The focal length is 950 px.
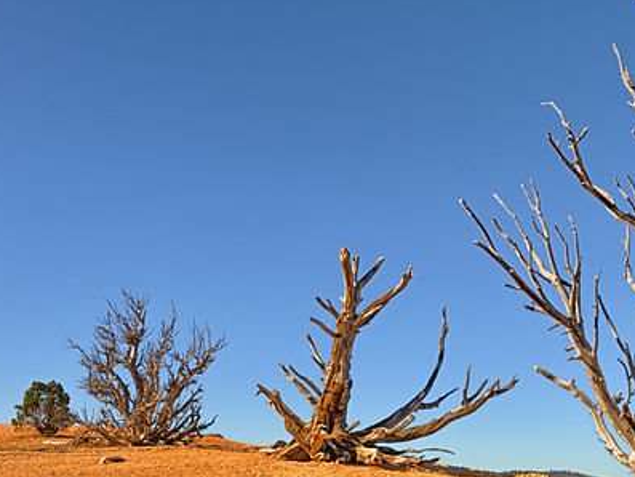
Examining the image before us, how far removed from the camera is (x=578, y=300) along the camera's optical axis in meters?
6.61

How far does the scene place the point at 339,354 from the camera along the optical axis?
1532cm

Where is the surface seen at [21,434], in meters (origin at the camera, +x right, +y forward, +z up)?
(-6.22, 22.78, -4.25)

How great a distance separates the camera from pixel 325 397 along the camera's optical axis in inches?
599

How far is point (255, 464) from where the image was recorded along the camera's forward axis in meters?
14.0

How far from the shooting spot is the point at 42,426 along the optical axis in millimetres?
23563

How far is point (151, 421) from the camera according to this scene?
2054cm

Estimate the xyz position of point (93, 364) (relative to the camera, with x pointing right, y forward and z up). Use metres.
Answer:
(-4.63, 22.13, -2.69)

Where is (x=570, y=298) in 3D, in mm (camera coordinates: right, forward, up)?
(1799, 6626, -435)

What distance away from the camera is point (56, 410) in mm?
25262

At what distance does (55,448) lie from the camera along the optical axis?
18921mm

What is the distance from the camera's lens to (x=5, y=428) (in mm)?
24267
